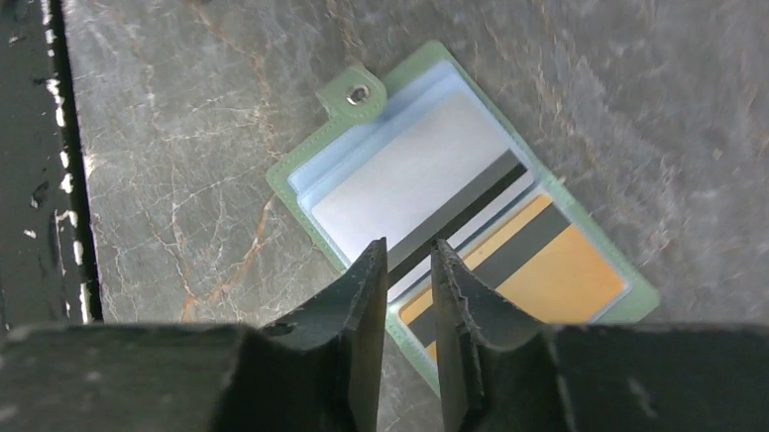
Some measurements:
How far are the tips of the gripper jaws from the sage-green card holder at column 298, row 159 (cm)? Number only.
8.0
To get my fingers lined up with the silvery-white card at column 411, row 179, which way and how far do I move sideways (cm)?
right: 0.1
Forward distance along the approach axis, fingertips to the silvery-white card at column 411, row 179 (cm)? Number only.
4.6
